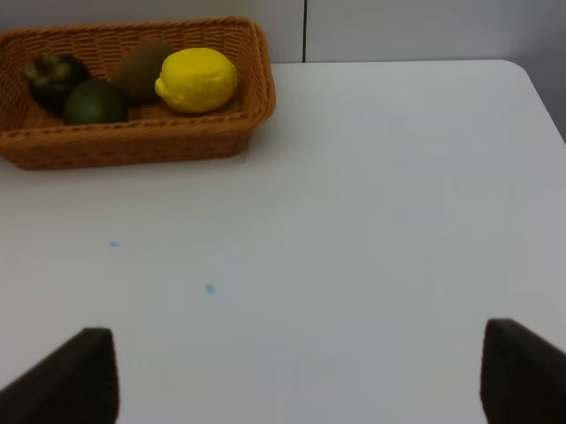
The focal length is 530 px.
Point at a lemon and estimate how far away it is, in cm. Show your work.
Location: (197, 81)
Edges: (156, 80), (237, 80)
Size in the image = 237 − 156 = 81 px
Actual size ≈ 8.4 cm
Depth = focal length × actual size ÷ size in the image = 530 × 8.4 ÷ 81 = 55.0 cm
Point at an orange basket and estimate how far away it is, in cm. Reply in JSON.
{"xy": [36, 141], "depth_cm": 46.7}
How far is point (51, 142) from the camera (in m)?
0.47
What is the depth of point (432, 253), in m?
0.47
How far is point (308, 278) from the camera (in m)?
0.45
